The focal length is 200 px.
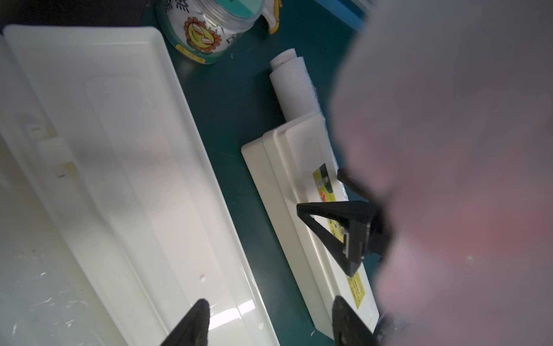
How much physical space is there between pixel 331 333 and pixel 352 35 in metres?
0.59

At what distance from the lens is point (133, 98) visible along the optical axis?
155mm

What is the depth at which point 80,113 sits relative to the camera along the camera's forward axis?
14.1 centimetres

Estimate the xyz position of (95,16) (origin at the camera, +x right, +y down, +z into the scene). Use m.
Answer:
(-0.158, -0.127, 0.177)

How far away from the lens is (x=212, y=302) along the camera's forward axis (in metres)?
0.19

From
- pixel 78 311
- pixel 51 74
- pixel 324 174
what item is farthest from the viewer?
pixel 324 174

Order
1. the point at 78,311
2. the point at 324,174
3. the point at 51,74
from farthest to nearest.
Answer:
the point at 324,174, the point at 78,311, the point at 51,74

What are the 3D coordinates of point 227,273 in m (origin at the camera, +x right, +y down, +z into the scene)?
(-0.052, 0.099, 0.200)

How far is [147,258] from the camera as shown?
0.17 meters

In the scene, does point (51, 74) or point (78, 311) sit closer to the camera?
point (51, 74)

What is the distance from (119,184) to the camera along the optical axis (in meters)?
0.16

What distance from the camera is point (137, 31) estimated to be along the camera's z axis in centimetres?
14.2

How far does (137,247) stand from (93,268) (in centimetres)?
3.7

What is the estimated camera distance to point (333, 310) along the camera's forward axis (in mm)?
85

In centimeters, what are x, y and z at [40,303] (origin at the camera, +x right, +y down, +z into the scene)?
(-18.4, 9.4, 14.1)

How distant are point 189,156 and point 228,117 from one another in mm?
102

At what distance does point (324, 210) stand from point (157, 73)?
0.18 metres

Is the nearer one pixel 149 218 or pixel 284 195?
pixel 149 218

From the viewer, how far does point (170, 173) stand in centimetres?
17.2

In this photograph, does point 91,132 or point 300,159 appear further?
point 300,159

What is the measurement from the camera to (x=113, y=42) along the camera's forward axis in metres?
0.14

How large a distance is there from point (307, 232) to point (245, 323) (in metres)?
0.12

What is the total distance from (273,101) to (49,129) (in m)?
0.25
